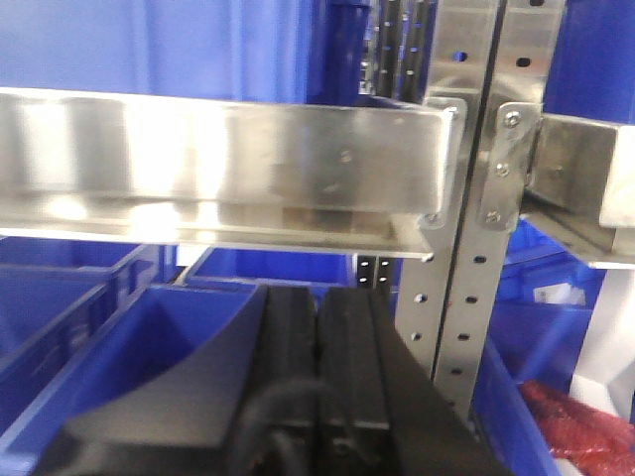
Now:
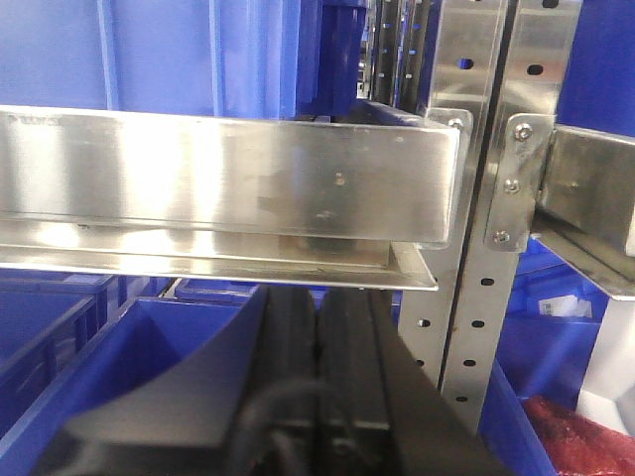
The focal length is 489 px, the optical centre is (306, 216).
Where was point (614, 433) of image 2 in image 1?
[605, 415]
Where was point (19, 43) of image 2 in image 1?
[62, 36]
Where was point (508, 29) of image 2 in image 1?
[498, 26]
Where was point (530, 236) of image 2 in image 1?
[519, 217]
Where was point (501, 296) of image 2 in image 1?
[493, 273]
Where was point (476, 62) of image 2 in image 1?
[469, 56]
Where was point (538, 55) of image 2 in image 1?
[526, 48]
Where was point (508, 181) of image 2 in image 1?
[499, 166]
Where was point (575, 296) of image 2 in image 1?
[569, 283]
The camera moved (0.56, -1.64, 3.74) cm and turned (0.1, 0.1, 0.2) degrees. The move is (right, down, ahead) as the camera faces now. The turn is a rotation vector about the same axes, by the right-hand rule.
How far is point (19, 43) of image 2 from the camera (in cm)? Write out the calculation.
Same point in image 1: (62, 36)
Lens distortion: small
Without the rotation = (62, 36) rotated by (-0.1, -0.1, -0.2) degrees = (60, 38)
Parallax in x = 60 − 19 = 41 px
Pixels from centre = 60 − 306 = -246 px
Depth = (focal length × move right − pixels from centre × move ahead) / parallax = (489 × 0.56 − (-246) × 3.74) / 41 = (273.84 − (-920.04)) / 41 = 1193.88 / 41 = 29.1 cm
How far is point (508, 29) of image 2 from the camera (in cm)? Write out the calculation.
Same point in image 1: (498, 26)
Lens distortion: small
Without the rotation = (498, 26) rotated by (-0.1, -0.1, -0.2) degrees = (496, 26)
Parallax in x = 496 − 508 = -12 px
Pixels from centre = 496 − 306 = 190 px
Depth = (focal length × move right − pixels from centre × move ahead) / parallax = (489 × 0.56 − 190 × 3.74) / (-12) = (273.84 − 710.6) / (-12) = -436.76 / (-12) = 36.4 cm
